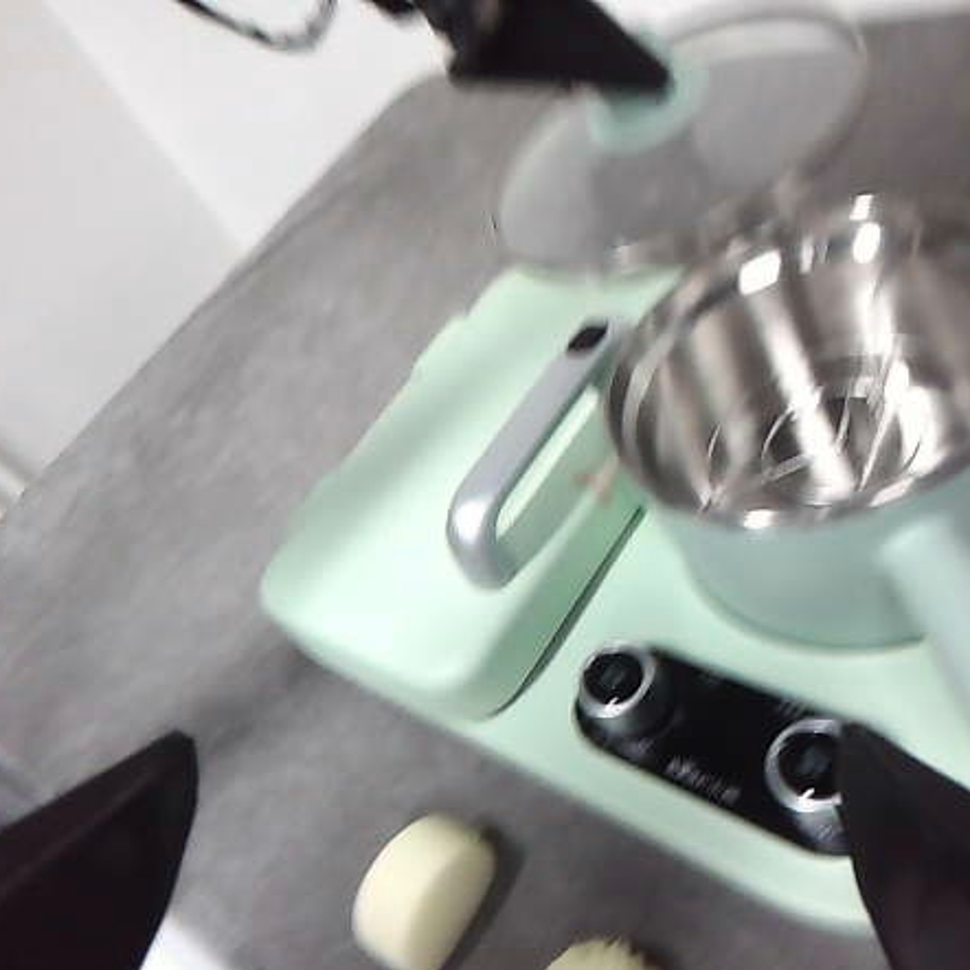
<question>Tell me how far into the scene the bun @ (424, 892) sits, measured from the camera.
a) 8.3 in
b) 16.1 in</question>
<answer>b</answer>
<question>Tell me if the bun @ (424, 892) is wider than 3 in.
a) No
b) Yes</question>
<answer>a</answer>
